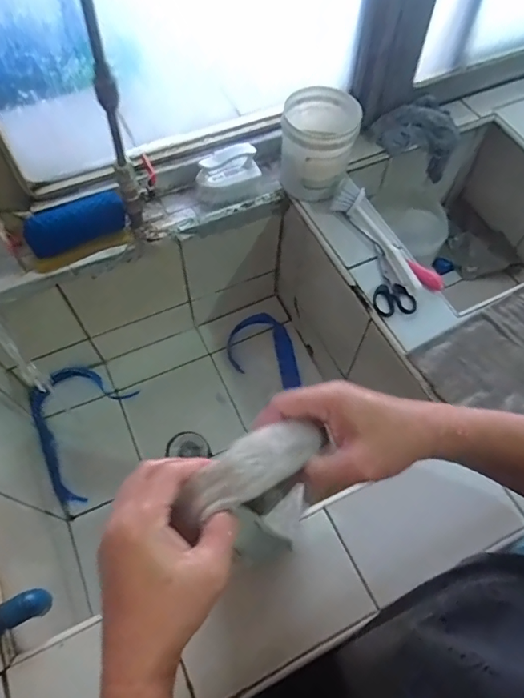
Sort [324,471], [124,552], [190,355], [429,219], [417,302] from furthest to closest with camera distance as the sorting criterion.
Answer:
[190,355]
[429,219]
[417,302]
[324,471]
[124,552]

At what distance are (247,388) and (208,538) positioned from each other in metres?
0.608

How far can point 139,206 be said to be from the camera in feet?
2.239

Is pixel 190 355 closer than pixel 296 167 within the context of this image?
No

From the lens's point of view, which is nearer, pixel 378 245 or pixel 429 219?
pixel 378 245

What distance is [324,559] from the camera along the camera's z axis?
0.522 metres

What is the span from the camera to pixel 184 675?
18.61 inches

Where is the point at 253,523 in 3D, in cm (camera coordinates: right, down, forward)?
(-0.8, 16.8, 45.7)

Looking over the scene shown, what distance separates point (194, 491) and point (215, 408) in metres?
0.570

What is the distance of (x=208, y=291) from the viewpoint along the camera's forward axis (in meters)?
0.940

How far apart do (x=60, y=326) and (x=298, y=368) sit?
0.470 metres

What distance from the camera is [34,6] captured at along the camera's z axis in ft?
1.704

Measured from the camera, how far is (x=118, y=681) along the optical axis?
0.292 meters

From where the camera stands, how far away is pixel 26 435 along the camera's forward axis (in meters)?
0.808

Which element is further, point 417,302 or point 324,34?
point 324,34

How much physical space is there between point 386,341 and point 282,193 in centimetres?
30.8

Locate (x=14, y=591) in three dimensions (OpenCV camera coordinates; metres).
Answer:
(-0.282, 0.277, 0.544)

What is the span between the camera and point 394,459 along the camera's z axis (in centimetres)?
36.9

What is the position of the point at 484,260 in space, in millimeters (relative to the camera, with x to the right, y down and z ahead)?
(440, -175, 943)

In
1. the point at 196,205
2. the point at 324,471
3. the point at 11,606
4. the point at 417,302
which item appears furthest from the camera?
the point at 196,205

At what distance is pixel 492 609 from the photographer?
331mm

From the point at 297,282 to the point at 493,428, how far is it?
22.42 inches

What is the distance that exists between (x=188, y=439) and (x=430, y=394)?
1.543 ft
